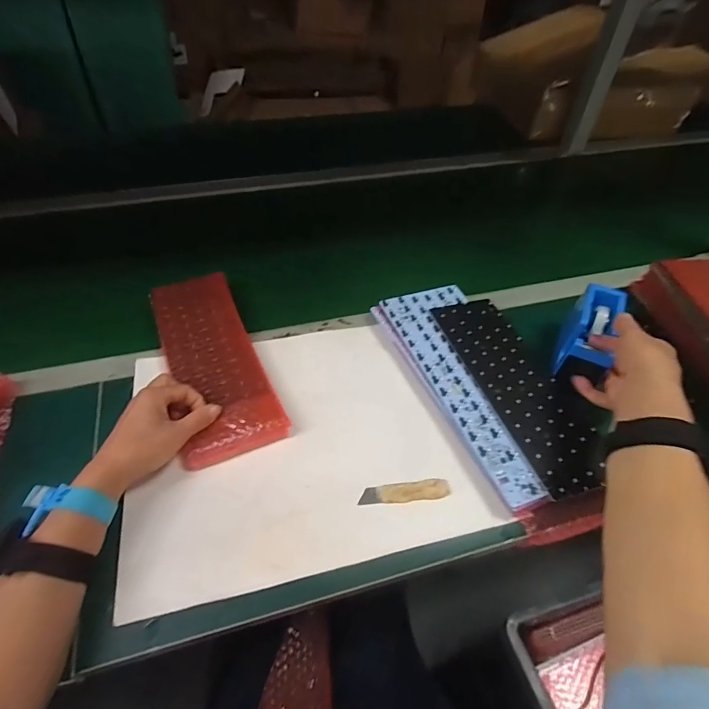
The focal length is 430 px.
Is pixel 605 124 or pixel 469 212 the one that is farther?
pixel 605 124

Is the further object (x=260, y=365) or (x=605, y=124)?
(x=605, y=124)

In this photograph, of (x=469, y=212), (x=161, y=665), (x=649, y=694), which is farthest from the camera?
(x=469, y=212)

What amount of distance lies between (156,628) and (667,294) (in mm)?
719

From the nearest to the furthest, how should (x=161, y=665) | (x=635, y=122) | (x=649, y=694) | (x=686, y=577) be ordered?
(x=649, y=694), (x=686, y=577), (x=161, y=665), (x=635, y=122)

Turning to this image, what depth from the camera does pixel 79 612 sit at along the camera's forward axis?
32.2 cm

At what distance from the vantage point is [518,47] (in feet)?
3.84

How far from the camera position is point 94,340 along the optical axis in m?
0.88

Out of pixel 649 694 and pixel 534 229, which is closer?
pixel 649 694

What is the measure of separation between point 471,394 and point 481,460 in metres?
0.08

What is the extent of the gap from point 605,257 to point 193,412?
899 mm

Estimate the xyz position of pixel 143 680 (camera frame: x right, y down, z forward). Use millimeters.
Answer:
(-385, 596, 735)

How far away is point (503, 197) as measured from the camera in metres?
0.97

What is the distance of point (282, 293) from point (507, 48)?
98.9cm

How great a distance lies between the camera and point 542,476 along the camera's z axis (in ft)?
1.36

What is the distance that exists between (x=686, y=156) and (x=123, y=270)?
112.4cm

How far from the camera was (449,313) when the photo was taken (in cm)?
57.4

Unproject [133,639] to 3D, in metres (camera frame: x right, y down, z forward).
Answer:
(-0.179, 0.230, 0.327)

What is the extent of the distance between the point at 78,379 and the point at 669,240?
41.42 inches

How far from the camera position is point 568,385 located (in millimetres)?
491

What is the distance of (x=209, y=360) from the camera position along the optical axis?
50.2 centimetres

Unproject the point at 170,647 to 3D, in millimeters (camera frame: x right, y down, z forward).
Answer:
(-150, 240, 331)

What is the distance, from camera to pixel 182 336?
51.9 centimetres
